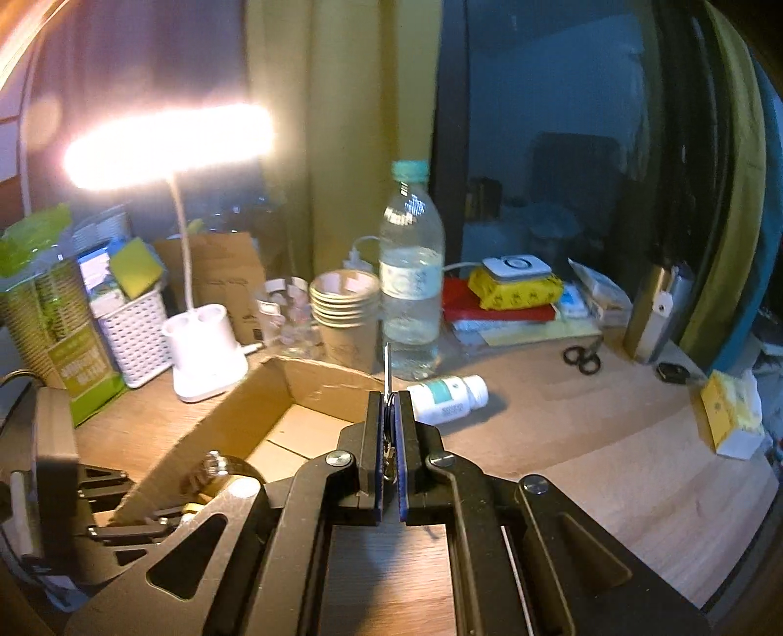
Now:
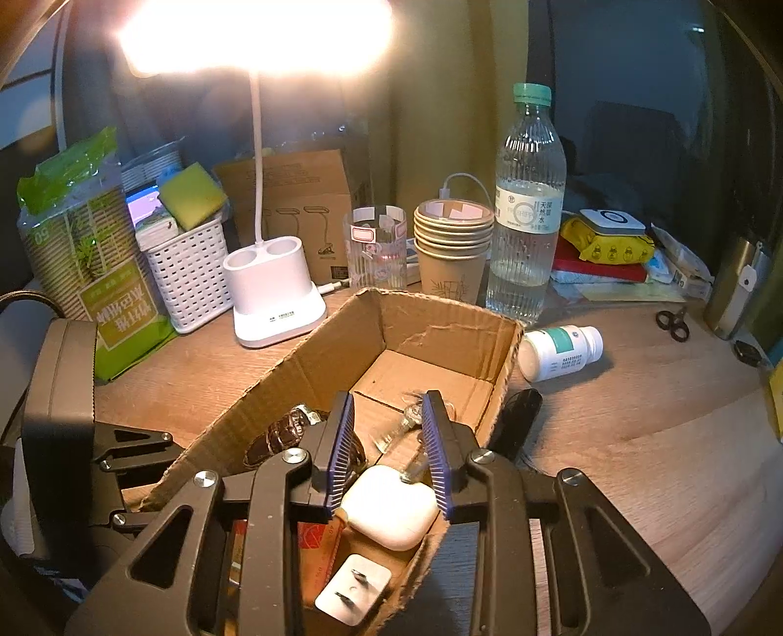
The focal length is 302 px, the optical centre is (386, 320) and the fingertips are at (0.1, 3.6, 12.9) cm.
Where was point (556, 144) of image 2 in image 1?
[431, 214]
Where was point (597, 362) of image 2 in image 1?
[486, 407]
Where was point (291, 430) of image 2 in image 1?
[208, 470]
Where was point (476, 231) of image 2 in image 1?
[362, 302]
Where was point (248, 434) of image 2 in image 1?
[181, 472]
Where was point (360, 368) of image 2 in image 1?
[271, 420]
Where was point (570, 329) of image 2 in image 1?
[452, 382]
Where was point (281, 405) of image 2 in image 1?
[205, 451]
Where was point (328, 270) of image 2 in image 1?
[251, 332]
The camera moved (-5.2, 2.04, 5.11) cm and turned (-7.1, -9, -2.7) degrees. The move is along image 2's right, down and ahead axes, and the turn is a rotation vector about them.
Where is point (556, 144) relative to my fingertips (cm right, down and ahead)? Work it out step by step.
In image 1: (431, 214)
Lens distortion: too large to triangulate
Estimated depth ~ 18.5 cm
Right of the camera ~ 13.7 cm
Down from the camera ~ -14.2 cm
Offset = (right, down, depth) - fingertips = (13.7, -14.2, 18.5) - (0.1, 3.6, 12.9) = (13.6, -17.8, 5.6) cm
Is that point where the fingertips would close? no
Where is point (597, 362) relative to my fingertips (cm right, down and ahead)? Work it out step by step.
In image 1: (486, 407)
Lens distortion: too large to triangulate
Estimated depth ~ 24.1 cm
Right of the camera ~ 20.7 cm
Down from the camera ~ 4.2 cm
Offset = (right, down, depth) - fingertips = (20.7, 4.2, 24.1) - (0.1, 3.6, 12.9) = (20.6, 0.6, 11.2) cm
Is that point where the fingertips would close? no
